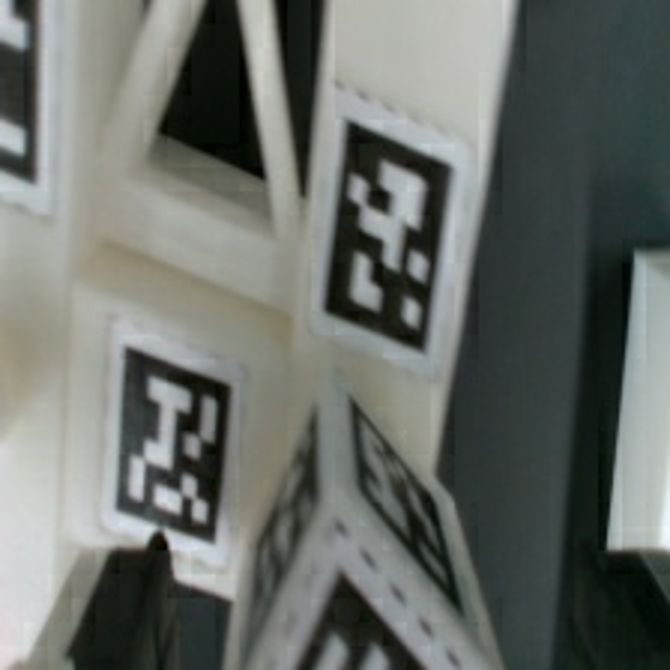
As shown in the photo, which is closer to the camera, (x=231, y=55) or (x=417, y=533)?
(x=417, y=533)

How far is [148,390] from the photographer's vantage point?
0.291 ft

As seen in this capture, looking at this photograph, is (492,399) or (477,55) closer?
(477,55)

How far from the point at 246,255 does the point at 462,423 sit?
0.136m

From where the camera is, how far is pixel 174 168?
0.322 feet

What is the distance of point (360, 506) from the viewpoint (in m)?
0.063

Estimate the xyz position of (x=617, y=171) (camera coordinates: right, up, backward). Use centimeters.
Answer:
(10.9, 3.5, -18.7)

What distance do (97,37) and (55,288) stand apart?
0.088ft

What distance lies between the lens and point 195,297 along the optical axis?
0.297 feet

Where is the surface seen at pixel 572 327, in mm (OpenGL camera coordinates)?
(97, 0, -198)

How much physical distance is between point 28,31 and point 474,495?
186mm

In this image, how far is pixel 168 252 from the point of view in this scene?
0.092 meters

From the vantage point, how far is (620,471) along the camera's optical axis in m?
0.206

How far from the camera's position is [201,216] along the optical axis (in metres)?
0.091

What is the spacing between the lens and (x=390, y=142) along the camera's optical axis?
8.2 centimetres

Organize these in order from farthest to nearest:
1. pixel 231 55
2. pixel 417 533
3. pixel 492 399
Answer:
pixel 492 399 → pixel 231 55 → pixel 417 533

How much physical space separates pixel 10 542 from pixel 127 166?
0.160ft

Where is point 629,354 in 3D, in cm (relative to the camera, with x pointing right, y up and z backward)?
(12.1, -0.6, -19.8)

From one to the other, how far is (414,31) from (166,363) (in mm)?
55

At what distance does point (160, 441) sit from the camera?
90 millimetres

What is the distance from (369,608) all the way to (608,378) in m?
0.179

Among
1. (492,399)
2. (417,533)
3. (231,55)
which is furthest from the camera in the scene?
(492,399)

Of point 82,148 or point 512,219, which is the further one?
point 512,219
